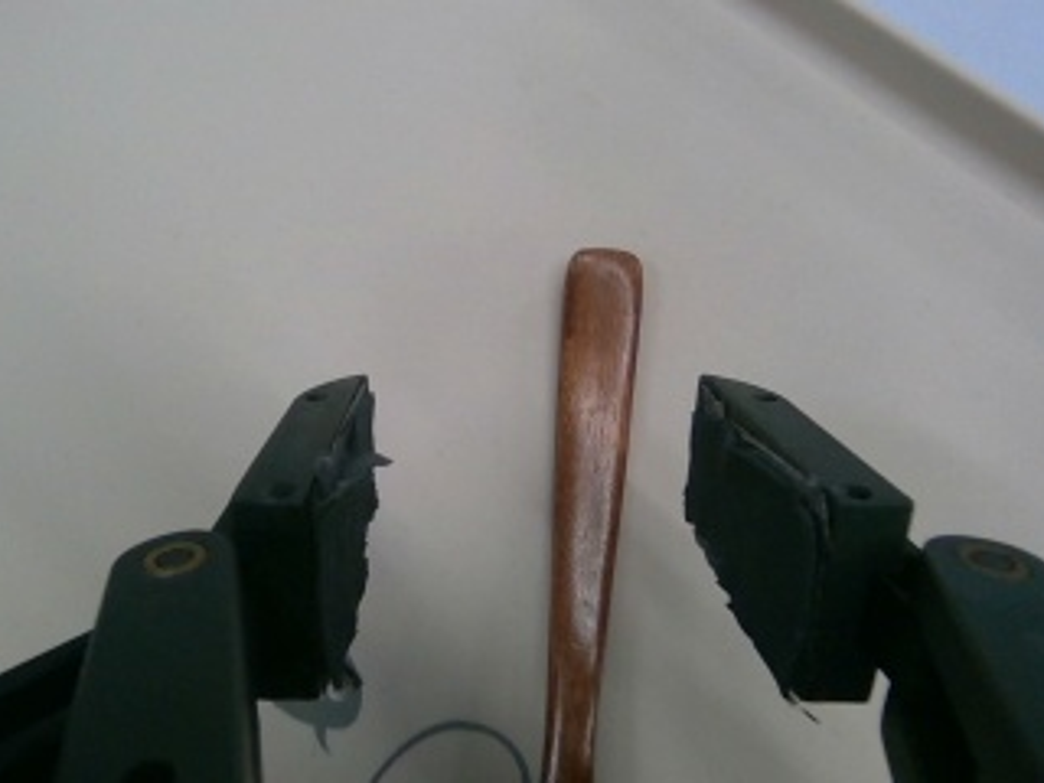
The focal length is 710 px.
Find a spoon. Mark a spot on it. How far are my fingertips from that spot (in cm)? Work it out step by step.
Where the fingertips would meet: at (528, 432), depth ~ 11.2 cm
Spoon: at (592, 491), depth ~ 14.5 cm
Forward = object depth - fingertip depth = 14.5 - 11.2 = 3.3 cm
Right of the fingertips ~ 1.6 cm
Down from the fingertips ~ 1.4 cm
Straight-line distance = sqrt(forward**2 + right**2 + down**2) = sqrt(3.3**2 + 1.6**2 + 1.4**2) = 3.9 cm
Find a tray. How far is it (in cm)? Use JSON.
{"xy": [109, 210], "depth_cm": 18.0}
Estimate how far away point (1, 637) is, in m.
0.155
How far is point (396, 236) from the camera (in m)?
0.167
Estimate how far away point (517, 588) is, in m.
0.142
